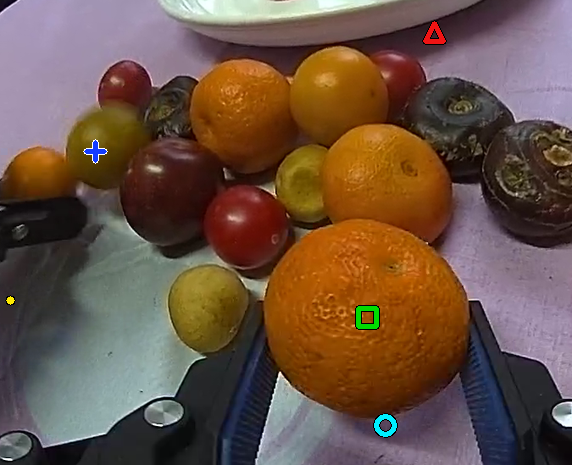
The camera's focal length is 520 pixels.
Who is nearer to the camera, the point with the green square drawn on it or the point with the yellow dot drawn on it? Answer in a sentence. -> Of the point with the green square drawn on it and the point with the yellow dot drawn on it, the one in front from the camera's view is the point with the green square drawn on it.
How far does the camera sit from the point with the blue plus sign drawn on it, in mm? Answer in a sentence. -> The point with the blue plus sign drawn on it has a depth from the camera of 206 mm.
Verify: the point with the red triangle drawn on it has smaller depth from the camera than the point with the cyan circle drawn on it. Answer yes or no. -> no
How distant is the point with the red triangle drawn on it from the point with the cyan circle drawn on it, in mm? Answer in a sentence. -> A string stretched from the point with the cyan circle drawn on it to the point with the red triangle drawn on it would measure 197 mm.
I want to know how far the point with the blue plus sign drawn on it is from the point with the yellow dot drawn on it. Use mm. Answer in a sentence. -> In the real scene, the point with the blue plus sign drawn on it and the point with the yellow dot drawn on it are separated by 82 mm, point to point.
